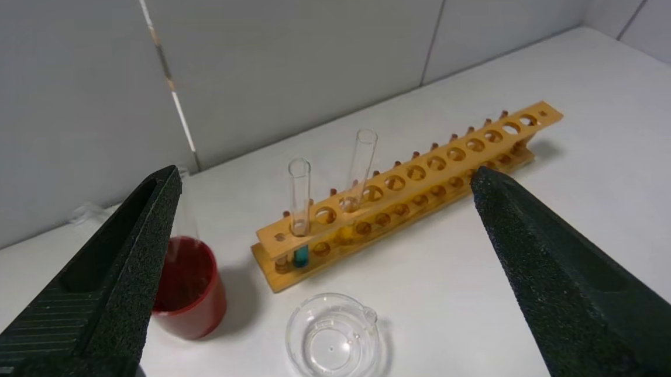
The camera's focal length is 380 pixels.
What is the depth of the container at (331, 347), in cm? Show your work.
Real span ≈ 10.2 cm
Edge pixels: (285, 336), (382, 343)
Span in the image = sqrt((382 - 285)^2 + (343 - 336)^2) = 97 px
Depth = focal length * real span / span in the image = 380 * 10.2 / 97 = 40.0 cm
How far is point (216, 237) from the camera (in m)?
0.48
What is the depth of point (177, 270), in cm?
38.8
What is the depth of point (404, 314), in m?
0.41
